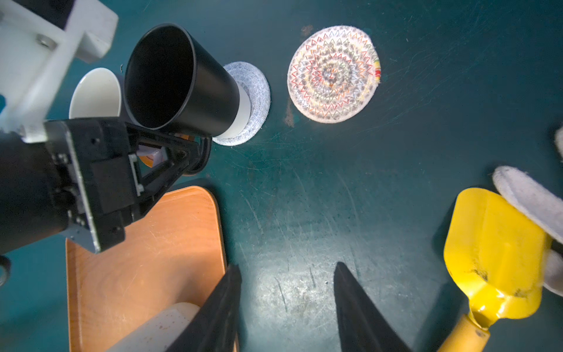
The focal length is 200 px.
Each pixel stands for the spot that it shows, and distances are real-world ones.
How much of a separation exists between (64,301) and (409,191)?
0.565 metres

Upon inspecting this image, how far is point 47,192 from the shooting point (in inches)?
4.15

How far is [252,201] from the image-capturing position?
0.254 meters

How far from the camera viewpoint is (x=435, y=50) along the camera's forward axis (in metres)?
0.206

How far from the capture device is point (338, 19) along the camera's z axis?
0.241 meters

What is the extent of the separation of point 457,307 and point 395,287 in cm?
5.1

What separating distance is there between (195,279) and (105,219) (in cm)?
19.2

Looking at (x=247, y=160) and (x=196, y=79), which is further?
(x=247, y=160)

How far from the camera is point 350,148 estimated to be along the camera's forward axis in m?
0.224

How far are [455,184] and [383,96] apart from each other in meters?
0.108

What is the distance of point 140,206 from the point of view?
0.136m

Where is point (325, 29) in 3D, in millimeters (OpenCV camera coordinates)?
(55, -161, 240)

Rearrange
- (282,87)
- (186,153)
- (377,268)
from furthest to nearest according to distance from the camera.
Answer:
1. (282,87)
2. (377,268)
3. (186,153)

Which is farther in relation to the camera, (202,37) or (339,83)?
(202,37)

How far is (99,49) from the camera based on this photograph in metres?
0.121

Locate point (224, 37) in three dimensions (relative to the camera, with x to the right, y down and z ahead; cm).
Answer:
(-8.2, -18.2, 28.9)

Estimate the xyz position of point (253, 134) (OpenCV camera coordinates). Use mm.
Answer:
(-34, -44, 257)

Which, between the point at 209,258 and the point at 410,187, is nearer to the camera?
the point at 410,187

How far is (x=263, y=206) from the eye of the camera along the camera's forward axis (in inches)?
9.83

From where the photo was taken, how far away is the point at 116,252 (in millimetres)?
317

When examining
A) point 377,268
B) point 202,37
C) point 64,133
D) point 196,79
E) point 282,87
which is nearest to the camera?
point 64,133

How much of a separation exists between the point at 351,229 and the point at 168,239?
25.3 centimetres

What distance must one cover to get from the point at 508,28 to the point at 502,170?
131 millimetres
